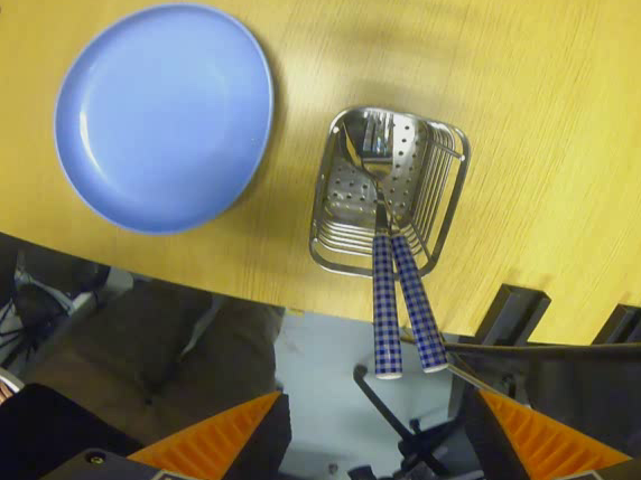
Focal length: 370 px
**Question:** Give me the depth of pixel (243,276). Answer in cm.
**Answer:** Roughly 34.5 centimetres.

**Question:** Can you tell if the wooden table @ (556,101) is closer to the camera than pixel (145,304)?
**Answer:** Yep

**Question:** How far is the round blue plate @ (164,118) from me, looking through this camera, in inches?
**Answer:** It's about 11.4 inches away.

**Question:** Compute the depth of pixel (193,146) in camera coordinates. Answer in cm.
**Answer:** About 29.7 centimetres from the camera.

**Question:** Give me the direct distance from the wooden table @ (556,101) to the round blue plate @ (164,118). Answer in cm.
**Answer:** Looks like 34.5 centimetres.

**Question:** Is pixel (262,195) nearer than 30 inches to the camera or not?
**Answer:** Yep

